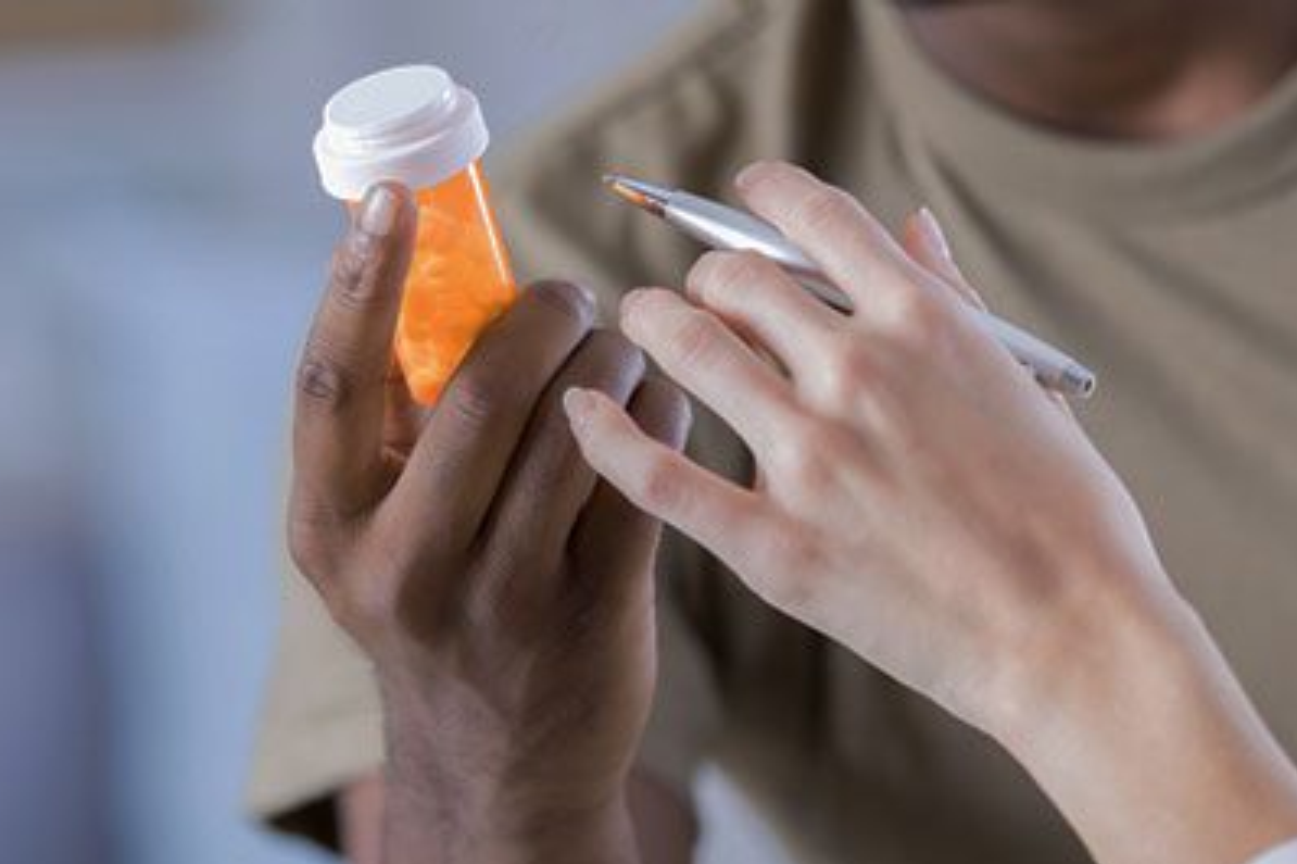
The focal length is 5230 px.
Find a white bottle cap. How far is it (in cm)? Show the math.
Pixel: (399, 132)
Edge pixels: (314, 154), (480, 109)
Size in the image = √((480 − 314)² + (154 − 109)²) = 172 px
Actual size ≈ 4.1 cm
Depth = focal length × actual size / size in the image = 5230 × 4.1 / 172 = 124.7 cm
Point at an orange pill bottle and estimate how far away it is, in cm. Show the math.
Pixel: (448, 207)
Edge pixels: (389, 70), (448, 383)
Size in the image = √((448 − 389)² + (383 − 70)²) = 319 px
Actual size ≈ 7.7 cm
Depth = focal length × actual size / size in the image = 5230 × 7.7 / 319 = 126.2 cm
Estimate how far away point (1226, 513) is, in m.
1.58
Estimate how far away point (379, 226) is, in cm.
124.2
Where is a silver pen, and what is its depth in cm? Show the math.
Pixel: (816, 282)
Edge pixels: (607, 177), (1090, 379)
Size in the image = √((1090 − 607)² + (379 − 177)²) = 524 px
Actual size ≈ 12.6 cm
Depth = focal length × actual size / size in the image = 5230 × 12.6 / 524 = 125.8 cm
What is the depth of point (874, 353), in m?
1.17
